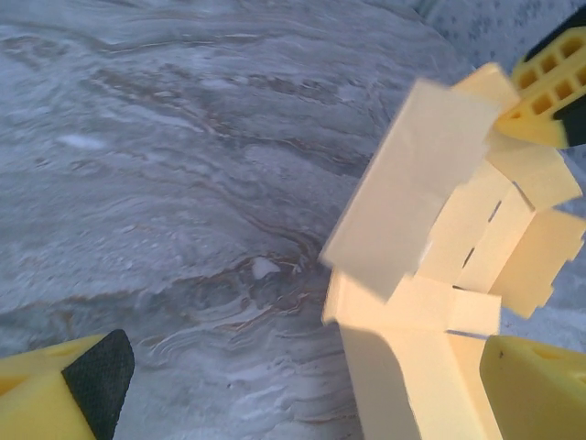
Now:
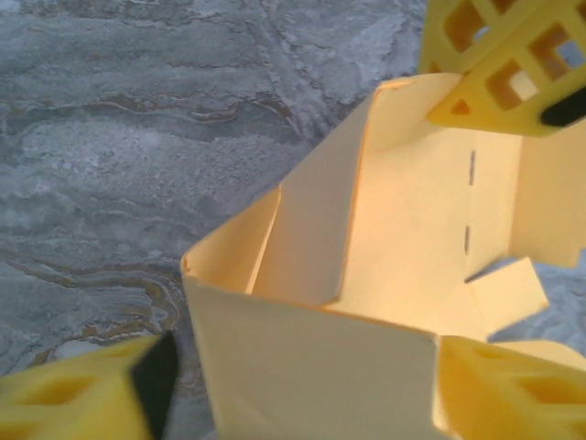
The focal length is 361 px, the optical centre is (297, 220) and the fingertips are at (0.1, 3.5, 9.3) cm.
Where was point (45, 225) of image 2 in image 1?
[252, 197]
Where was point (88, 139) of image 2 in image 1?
[276, 159]
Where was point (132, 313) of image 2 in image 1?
[291, 253]
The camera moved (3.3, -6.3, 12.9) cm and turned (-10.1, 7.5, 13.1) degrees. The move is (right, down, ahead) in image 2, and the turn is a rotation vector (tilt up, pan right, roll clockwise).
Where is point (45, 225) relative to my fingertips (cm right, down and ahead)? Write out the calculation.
In image 1: (252, 197)
Lens distortion: small
With the camera's turn undone = (252, 197) rotated by (10.1, -7.5, -13.1) degrees = (190, 148)
Disparity in x = 190 - 45 = 145 px
Pixels from centre = 190 - 297 = -107 px
Depth = (focal length * move right - pixels from centre * move ahead) / disparity = (361 * 3.3 - (-107) * 12.9) / 145 = (1191.3 - (-1380.3)) / 145 = 2571.6 / 145 = 17.7 cm
Right of the camera: about -12.6 cm
Down from the camera: about 0.3 cm
Offset = (right, down, depth) - fingertips = (-12.6, 0.3, 17.7) - (0.1, 3.5, 9.3) = (-12.7, -3.2, 8.4) cm
Between the fingers? no
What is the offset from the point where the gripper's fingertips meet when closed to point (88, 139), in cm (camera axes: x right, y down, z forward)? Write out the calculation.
In image 1: (276, 159)
Lens distortion: small
With the camera's turn undone = (276, 159) rotated by (10.1, -7.5, -13.1) degrees = (204, 102)
Disparity in x = 204 - 88 = 116 px
Pixels from centre = 204 - 297 = -93 px
Depth = (focal length * move right - pixels from centre * move ahead) / disparity = (361 * 3.3 - (-93) * 12.9) / 116 = (1191.3 - (-1199.7)) / 116 = 2391 / 116 = 20.6 cm
Right of the camera: about -12.1 cm
Down from the camera: about -4.7 cm
Offset = (right, down, depth) - fingertips = (-12.1, -4.7, 20.6) - (0.1, 3.5, 9.3) = (-12.2, -8.2, 11.3) cm
Between the fingers? no
